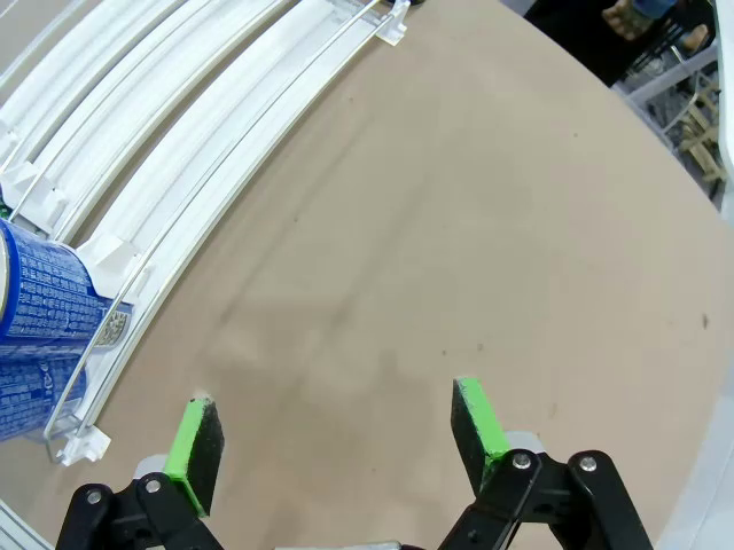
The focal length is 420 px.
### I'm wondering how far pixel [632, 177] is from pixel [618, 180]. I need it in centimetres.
About 2.3cm.

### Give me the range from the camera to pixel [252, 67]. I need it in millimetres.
The depth is 258mm.

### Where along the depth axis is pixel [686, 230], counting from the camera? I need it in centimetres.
Roughly 34.4cm.

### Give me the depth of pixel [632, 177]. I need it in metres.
About 0.332m.

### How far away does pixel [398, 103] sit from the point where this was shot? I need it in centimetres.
Around 28.3cm.

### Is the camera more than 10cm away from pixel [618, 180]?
Yes

